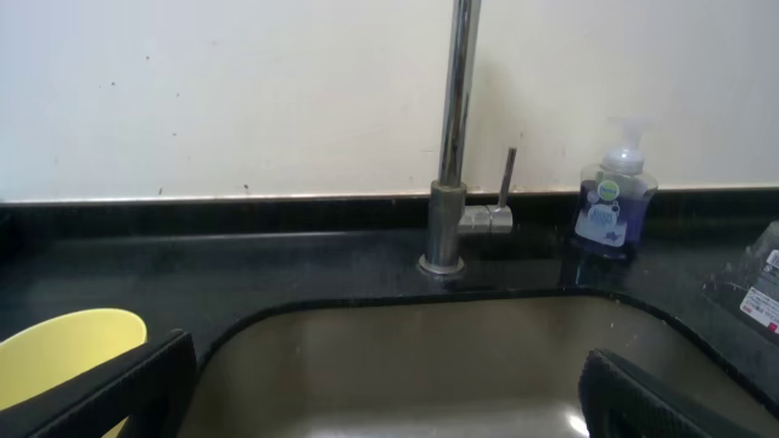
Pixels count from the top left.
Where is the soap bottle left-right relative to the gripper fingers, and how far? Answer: right 0.254m
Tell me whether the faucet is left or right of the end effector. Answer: right
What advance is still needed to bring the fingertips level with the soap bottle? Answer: 0.347m
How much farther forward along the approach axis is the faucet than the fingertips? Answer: 0.290m
